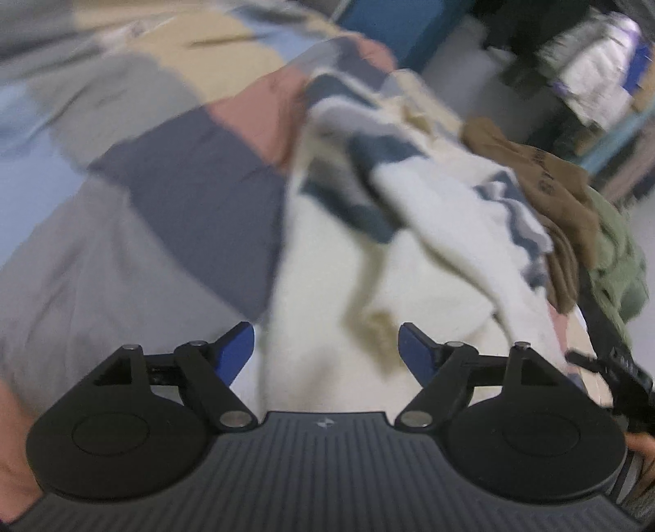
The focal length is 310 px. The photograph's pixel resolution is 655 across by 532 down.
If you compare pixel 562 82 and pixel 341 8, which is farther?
pixel 341 8

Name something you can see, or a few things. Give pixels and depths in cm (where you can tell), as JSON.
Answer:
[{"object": "green garment", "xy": [614, 262]}, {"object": "patchwork bedspread", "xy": [172, 196], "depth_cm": 21.3}]

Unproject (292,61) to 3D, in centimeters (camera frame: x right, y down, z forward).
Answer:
(-5.9, -34.0, 45.5)

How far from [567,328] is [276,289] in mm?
615

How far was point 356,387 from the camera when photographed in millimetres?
198

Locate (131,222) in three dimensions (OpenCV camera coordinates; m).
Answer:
(-0.137, -0.024, 0.183)

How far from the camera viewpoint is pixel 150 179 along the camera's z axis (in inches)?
8.28

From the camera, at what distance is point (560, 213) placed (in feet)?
1.734

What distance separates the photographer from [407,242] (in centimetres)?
25.8

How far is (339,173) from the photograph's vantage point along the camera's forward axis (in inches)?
10.93

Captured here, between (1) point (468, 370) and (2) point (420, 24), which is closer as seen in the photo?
(1) point (468, 370)

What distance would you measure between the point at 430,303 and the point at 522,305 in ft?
0.528

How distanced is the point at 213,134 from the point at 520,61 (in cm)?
226.6

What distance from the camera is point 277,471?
0.145ft

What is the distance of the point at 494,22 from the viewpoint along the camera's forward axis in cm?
96.1

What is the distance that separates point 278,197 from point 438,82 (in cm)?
230.5

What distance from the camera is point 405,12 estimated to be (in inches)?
42.08

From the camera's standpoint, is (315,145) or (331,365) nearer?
(331,365)
